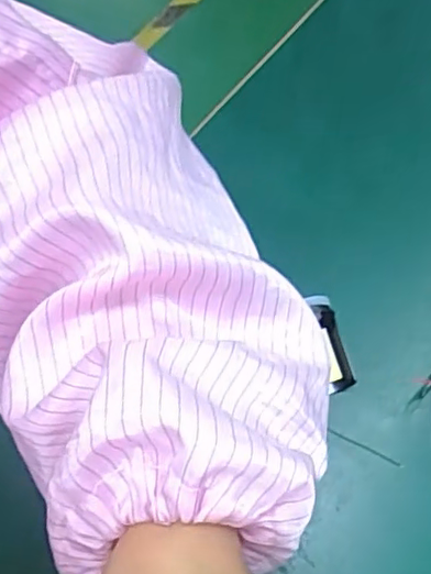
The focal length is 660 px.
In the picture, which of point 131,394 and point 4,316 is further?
point 4,316

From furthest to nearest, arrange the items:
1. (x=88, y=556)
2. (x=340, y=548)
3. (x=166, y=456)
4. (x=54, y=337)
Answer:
(x=340, y=548) > (x=54, y=337) > (x=88, y=556) > (x=166, y=456)

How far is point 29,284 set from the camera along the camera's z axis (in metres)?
0.243

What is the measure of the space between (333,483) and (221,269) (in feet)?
0.367

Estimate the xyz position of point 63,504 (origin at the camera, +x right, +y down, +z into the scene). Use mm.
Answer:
(-47, 67, 201)

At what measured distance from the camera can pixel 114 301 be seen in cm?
24.5

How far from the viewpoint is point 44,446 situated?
227 mm

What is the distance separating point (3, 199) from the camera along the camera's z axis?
0.240m

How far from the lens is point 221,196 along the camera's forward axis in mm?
306

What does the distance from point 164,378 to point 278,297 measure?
0.078 metres

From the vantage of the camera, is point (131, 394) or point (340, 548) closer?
point (131, 394)

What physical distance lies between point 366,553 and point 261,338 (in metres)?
0.109

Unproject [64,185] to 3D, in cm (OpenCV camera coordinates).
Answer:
(-5.2, -3.5, 23.2)

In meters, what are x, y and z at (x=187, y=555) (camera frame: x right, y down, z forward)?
(-0.008, 0.077, 0.184)

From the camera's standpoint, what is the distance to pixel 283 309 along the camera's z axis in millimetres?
259

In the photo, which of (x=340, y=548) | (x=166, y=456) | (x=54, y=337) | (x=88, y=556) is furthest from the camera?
(x=340, y=548)

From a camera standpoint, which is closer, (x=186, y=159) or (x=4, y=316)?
(x=4, y=316)

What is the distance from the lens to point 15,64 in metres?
0.245

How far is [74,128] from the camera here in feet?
0.822

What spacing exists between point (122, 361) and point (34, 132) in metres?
0.101

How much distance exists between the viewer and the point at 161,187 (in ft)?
0.863

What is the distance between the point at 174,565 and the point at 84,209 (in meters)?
0.118

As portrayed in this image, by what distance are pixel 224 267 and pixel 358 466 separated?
4.45 inches
